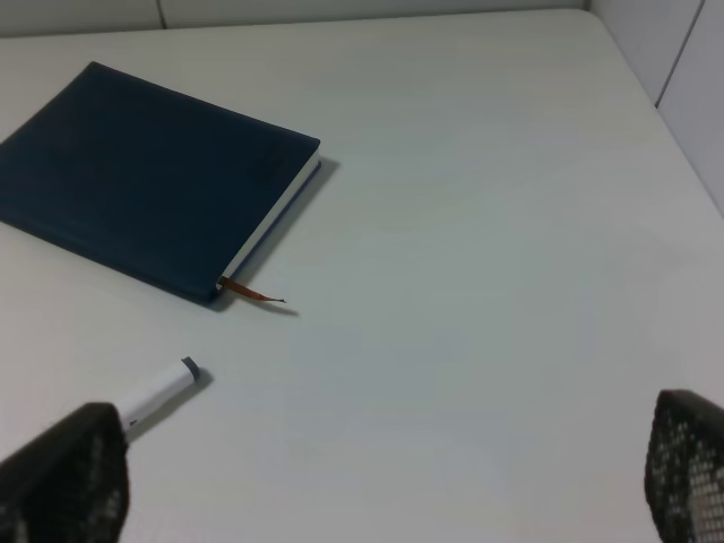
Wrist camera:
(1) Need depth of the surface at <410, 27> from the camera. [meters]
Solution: About 0.663 meters
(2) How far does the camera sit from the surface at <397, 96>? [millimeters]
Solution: About 595 millimeters
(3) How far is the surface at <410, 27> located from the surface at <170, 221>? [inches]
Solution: About 12.9 inches
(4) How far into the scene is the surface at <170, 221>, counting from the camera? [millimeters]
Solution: About 470 millimeters
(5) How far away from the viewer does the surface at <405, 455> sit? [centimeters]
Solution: About 38.5 centimeters
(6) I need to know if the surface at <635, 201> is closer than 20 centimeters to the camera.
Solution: No
